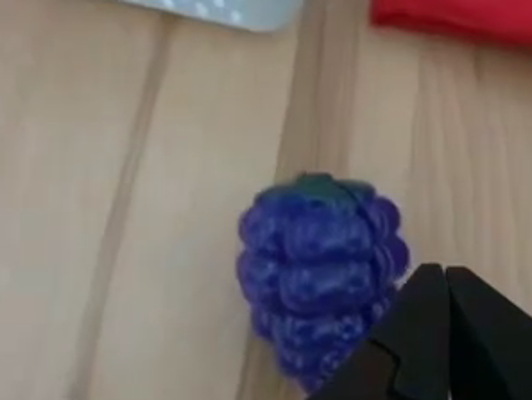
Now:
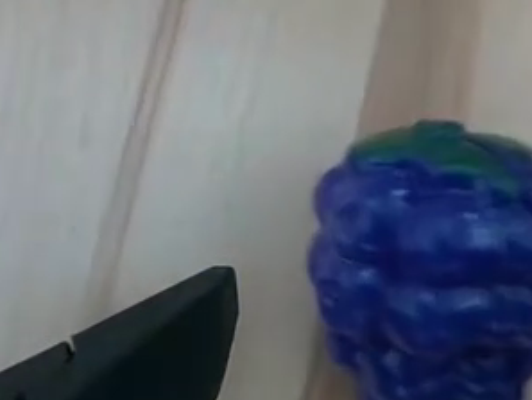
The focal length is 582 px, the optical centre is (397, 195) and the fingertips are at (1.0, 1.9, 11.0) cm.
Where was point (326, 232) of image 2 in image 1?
[247, 247]
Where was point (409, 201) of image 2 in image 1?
[291, 218]
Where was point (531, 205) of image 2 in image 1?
[365, 216]
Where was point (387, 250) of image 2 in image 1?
[280, 248]
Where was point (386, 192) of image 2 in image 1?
[278, 214]
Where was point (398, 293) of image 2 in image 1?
[289, 274]
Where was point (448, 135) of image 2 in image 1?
[320, 180]
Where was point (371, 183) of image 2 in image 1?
[270, 209]
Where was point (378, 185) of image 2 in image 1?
[274, 210]
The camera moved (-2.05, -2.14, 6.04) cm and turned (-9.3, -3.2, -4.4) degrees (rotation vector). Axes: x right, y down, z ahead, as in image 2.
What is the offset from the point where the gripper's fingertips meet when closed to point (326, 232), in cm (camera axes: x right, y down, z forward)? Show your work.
Match in image 1: (247, 247)
Lens distortion: small
With the camera's turn undone = (247, 247) rotated by (9.3, 3.2, 4.4) degrees = (281, 142)
Disparity in y = 142 - 232 = -90 px
Pixels from centre = 142 - 195 = -53 px
Depth = (focal length * move down - pixels from centre * move ahead) / disparity = (582 * (-2.14) - (-53) * 6.04) / (-90) = (-1245.48 - (-320.12)) / (-90) = -925.36 / (-90) = 10.3 cm
Right of the camera = (x - centre x) * depth / focal length = (326 - 397) * 10.3 / 582 = -1.3 cm
Down from the camera = (y - centre y) * depth / focal length = (232 - 195) * 10.3 / 582 = 0.7 cm
From the fingertips = (right, down, depth) - fingertips = (-1.3, 0.7, 10.3) - (1.0, 1.9, 11.0) = (-2.3, -1.2, -0.7) cm
Between the fingers? maybe
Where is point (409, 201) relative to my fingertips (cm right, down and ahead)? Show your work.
Match in image 1: (291, 218)
Lens distortion: small
With the camera's turn undone = (291, 218) rotated by (9.3, 3.2, 4.4) degrees = (326, 116)
Disparity in y = 116 - 201 = -85 px
Pixels from centre = 116 - 195 = -79 px
Depth = (focal length * move down - pixels from centre * move ahead) / disparity = (582 * (-2.14) - (-79) * 6.04) / (-85) = (-1245.48 - (-477.16)) / (-85) = -768.32 / (-85) = 9.0 cm
Right of the camera = (x - centre x) * depth / focal length = (409 - 397) * 9.0 / 582 = 0.2 cm
Down from the camera = (y - centre y) * depth / focal length = (201 - 195) * 9.0 / 582 = 0.1 cm
From the fingertips = (right, down, depth) - fingertips = (0.2, 0.1, 9.0) - (1.0, 1.9, 11.0) = (-0.8, -1.8, -2.0) cm
Between the fingers? no
